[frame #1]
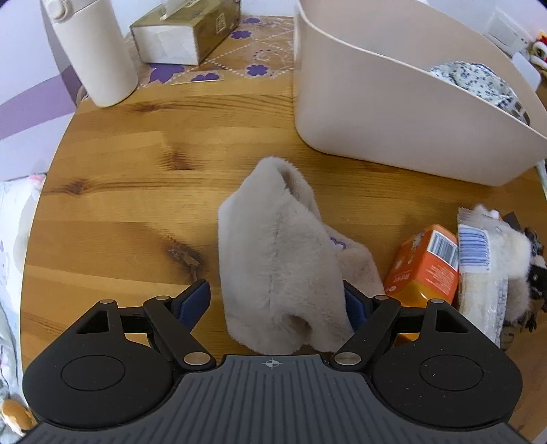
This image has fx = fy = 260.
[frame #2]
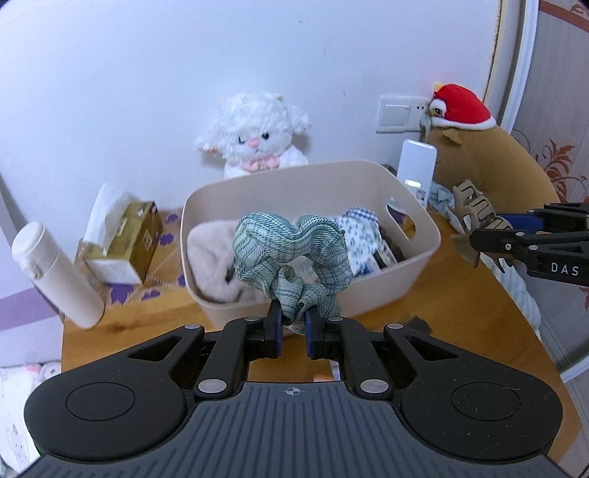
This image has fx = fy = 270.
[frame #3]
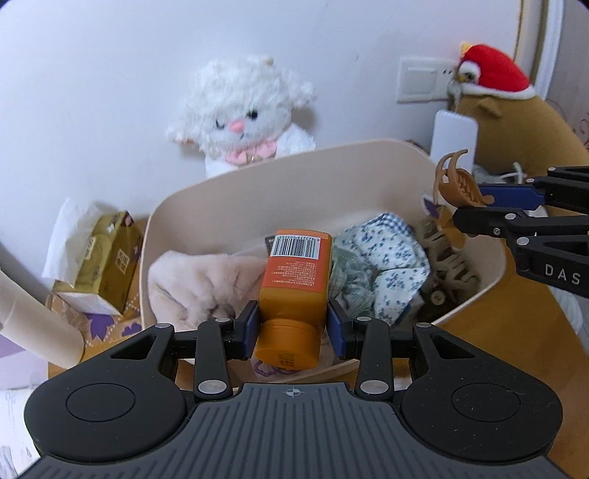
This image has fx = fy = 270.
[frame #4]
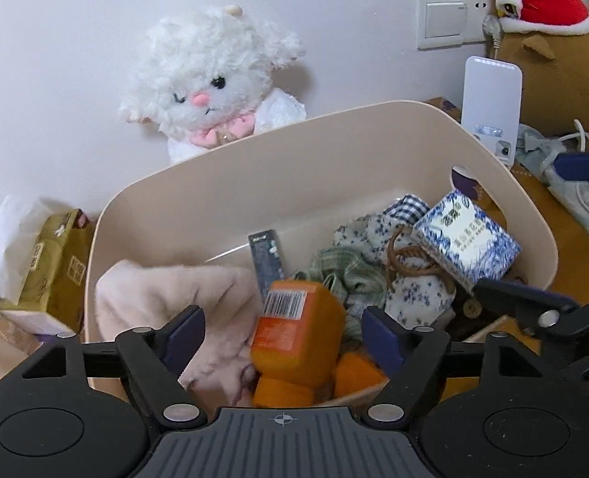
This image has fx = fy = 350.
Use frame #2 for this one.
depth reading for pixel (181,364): 7.3cm
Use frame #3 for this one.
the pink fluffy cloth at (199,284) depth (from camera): 18.0cm
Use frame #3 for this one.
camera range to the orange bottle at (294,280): 12.9cm
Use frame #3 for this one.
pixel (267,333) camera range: 12.5cm
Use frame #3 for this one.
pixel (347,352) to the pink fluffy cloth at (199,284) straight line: 12.0cm
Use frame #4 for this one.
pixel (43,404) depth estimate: 5.2cm
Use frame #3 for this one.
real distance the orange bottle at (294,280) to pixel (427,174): 26.8cm
